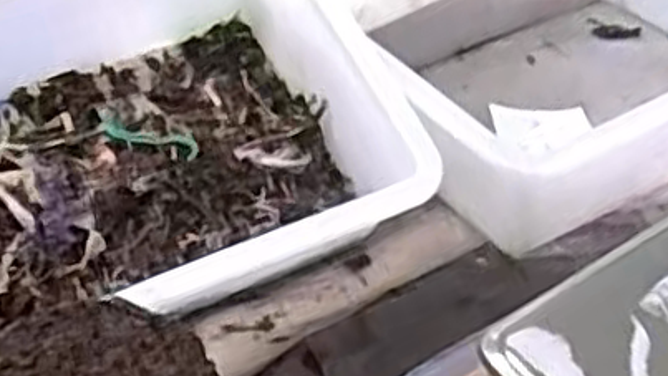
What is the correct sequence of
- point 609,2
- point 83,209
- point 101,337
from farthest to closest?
point 609,2, point 83,209, point 101,337

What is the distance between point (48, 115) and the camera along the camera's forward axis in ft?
2.393

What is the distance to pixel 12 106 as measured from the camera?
28.84 inches

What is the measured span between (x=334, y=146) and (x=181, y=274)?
0.650 feet

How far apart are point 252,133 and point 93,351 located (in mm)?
287

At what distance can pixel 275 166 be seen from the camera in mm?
729

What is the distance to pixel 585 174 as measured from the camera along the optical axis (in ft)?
2.266

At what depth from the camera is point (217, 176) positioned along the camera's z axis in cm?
71.7

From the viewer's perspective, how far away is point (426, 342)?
0.730 meters

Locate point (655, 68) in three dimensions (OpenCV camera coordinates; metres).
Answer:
(0.269, -0.101, 0.893)

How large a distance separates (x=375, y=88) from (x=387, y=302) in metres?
0.153

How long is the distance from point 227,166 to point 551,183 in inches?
8.63

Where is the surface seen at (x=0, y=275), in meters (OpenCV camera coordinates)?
(-0.220, 0.059, 0.655)

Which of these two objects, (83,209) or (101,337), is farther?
(83,209)

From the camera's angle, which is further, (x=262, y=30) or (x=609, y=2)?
(x=609, y=2)

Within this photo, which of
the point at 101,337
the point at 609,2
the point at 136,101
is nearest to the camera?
the point at 101,337

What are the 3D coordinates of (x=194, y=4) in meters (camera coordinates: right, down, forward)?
(-0.105, -0.139, 0.761)

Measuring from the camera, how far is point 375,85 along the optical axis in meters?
0.741

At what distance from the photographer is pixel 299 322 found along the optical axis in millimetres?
690

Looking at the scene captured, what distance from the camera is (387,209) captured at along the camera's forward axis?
0.633 metres

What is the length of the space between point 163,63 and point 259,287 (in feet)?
0.647

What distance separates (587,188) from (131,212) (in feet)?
1.008

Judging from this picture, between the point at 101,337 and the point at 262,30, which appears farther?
the point at 262,30
